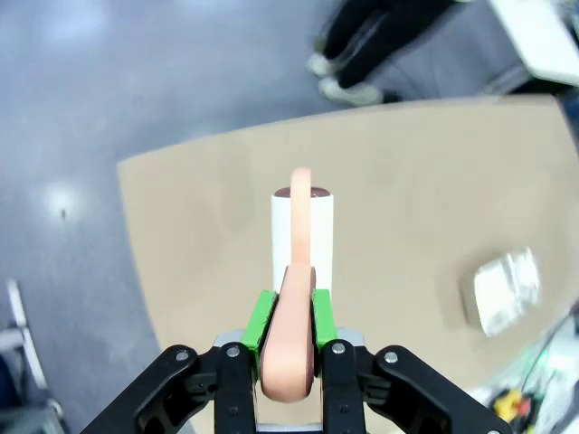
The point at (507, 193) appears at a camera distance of 24.5 in.
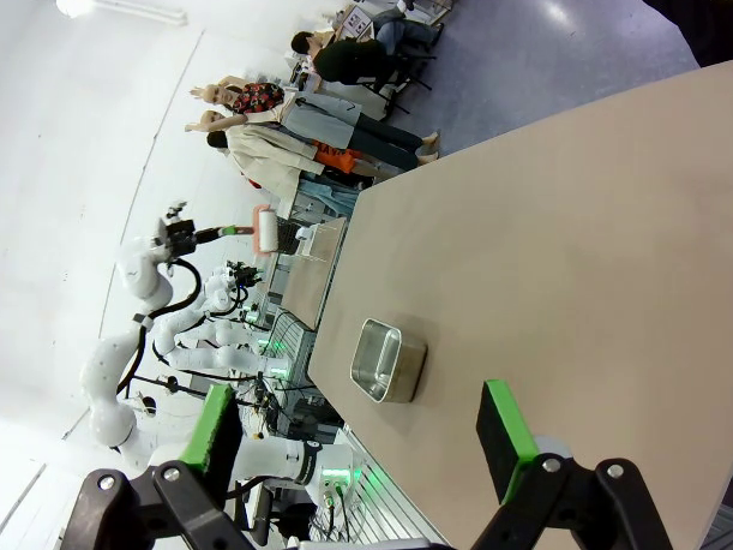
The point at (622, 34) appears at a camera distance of 58.9 in.
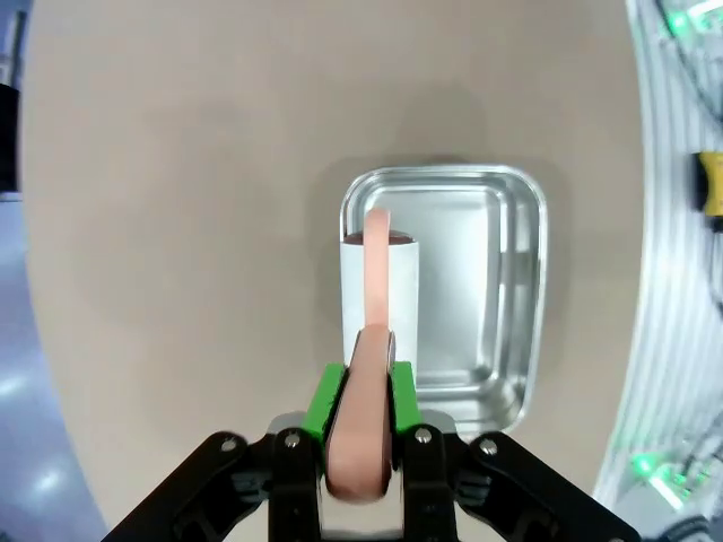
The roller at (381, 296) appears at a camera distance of 7.4 in.
